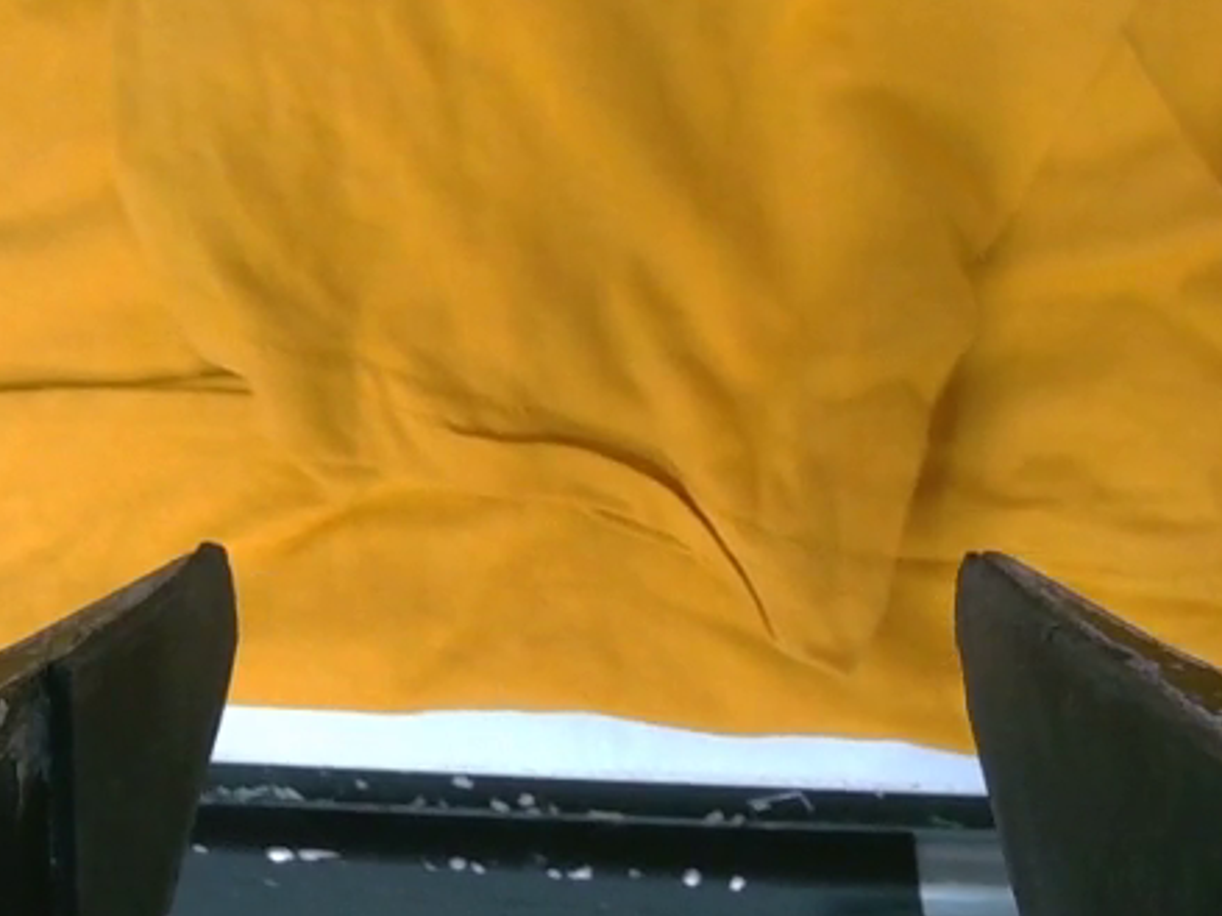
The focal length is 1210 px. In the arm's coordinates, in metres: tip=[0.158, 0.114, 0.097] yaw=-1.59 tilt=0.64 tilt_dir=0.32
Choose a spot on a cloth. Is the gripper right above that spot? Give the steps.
Cloth: pixel (619, 182)
Spot straight below the gripper: (707, 396)
Offset right in the picture ≈ -0.018 m
Offset up in the picture ≈ 0.040 m
Picture right, in the arm's axes = (cos(yaw), sin(yaw)) = (cos(-1.59), sin(-1.59)) = (-0.019, -1.000)
Picture up, in the arm's axes = (-sin(yaw), cos(yaw)) = (1.000, -0.019)
Move = offset right × picture right + offset up × picture up = -0.018 × (-0.019, -1.000) + 0.040 × (1.000, -0.019) = (0.040, 0.017) m
New position = tip + move = (0.158, 0.114) + (0.040, 0.017) = (0.198, 0.131) m
Distance to move = √(0.040² + 0.017²) = 0.043 m
Lined up (within 0.02 m)? 0.043 ≥ 0.02, so no
